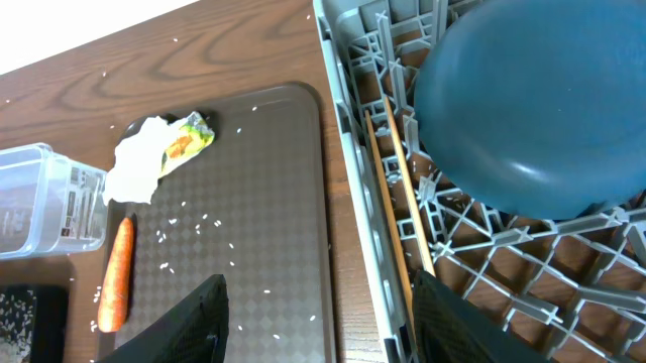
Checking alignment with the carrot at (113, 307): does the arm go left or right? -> Left, no doubt.
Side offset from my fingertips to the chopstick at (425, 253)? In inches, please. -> About 3.8 in to the right.
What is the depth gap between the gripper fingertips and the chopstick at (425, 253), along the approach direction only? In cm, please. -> Close to 17.8 cm.
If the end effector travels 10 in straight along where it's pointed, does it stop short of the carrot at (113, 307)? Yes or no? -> no
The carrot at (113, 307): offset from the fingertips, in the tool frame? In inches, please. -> Move 9.7 in to the left, 9.0 in down and 8.5 in forward.
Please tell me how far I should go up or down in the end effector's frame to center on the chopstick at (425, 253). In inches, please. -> You'd move 4.6 in down.
